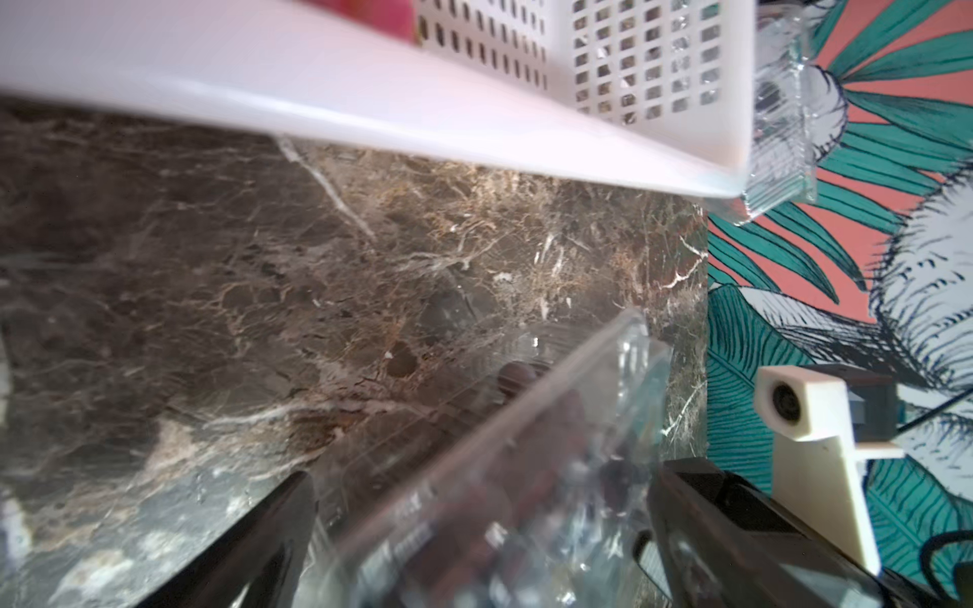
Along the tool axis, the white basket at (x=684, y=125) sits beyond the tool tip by 15.4 centimeters.
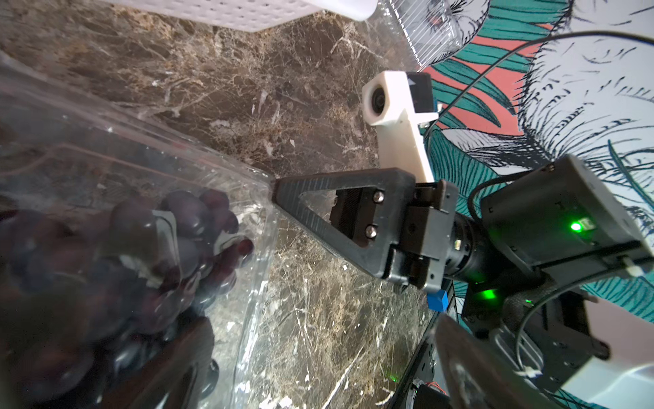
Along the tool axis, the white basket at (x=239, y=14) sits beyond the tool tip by 13.5 centimeters.
